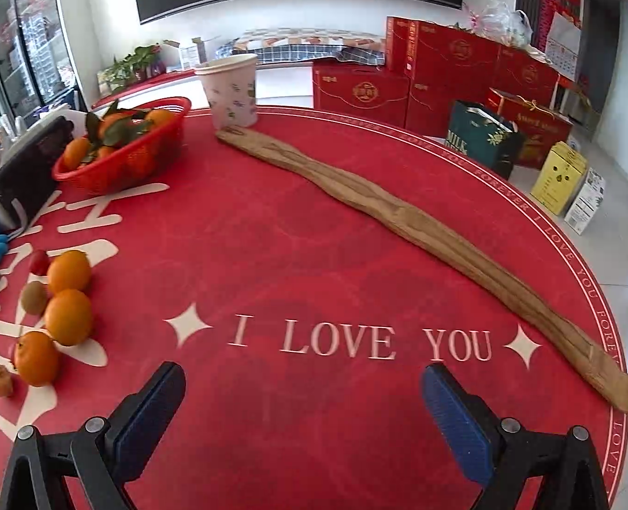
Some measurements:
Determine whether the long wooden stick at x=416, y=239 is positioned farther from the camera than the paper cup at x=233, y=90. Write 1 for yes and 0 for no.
0
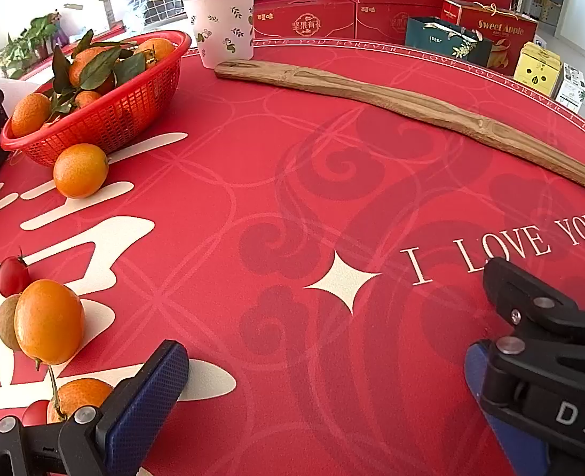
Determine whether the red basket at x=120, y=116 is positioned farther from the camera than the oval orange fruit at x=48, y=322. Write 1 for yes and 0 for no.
1
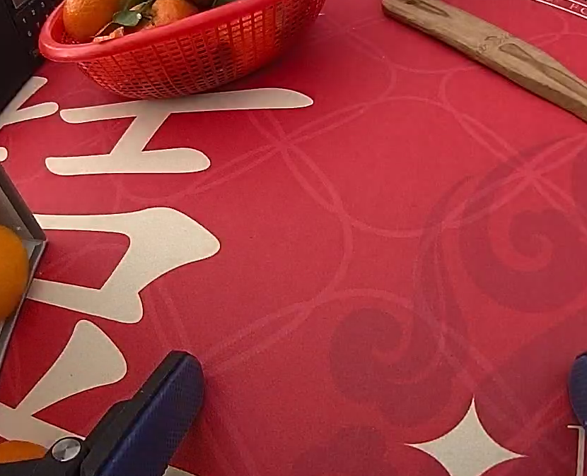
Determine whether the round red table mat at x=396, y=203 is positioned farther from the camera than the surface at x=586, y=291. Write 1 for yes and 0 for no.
1
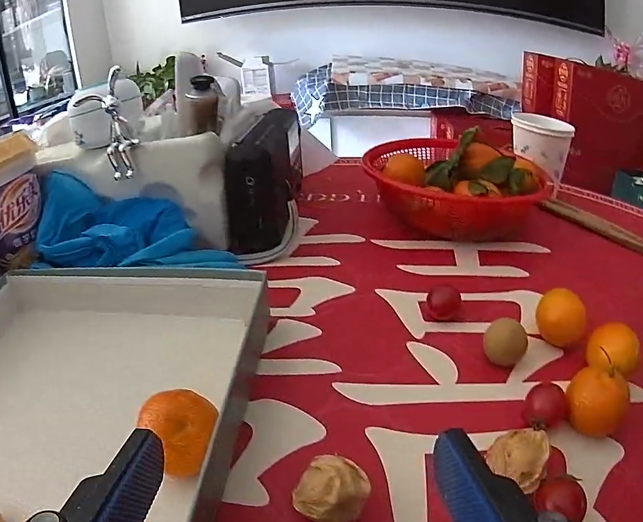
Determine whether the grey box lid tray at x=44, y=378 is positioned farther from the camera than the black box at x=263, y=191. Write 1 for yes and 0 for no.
0
